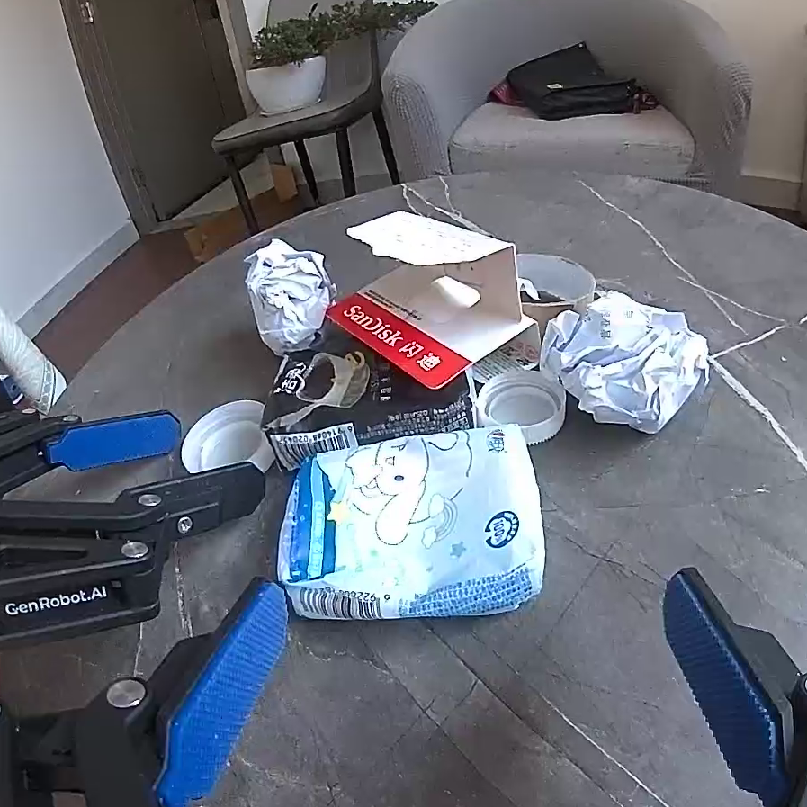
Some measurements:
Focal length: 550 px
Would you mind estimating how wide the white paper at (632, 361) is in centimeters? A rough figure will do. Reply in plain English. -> The white paper at (632, 361) has a width of 5 centimeters.
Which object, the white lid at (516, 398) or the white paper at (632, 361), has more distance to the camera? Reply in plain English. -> Depth comparison of the white lid at (516, 398) and the white paper at (632, 361): the farther is the white lid.
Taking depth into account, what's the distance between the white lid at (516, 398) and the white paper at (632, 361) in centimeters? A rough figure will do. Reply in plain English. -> As the crow flies, the white lid at (516, 398) to the white paper at (632, 361) is 5 centimeters.
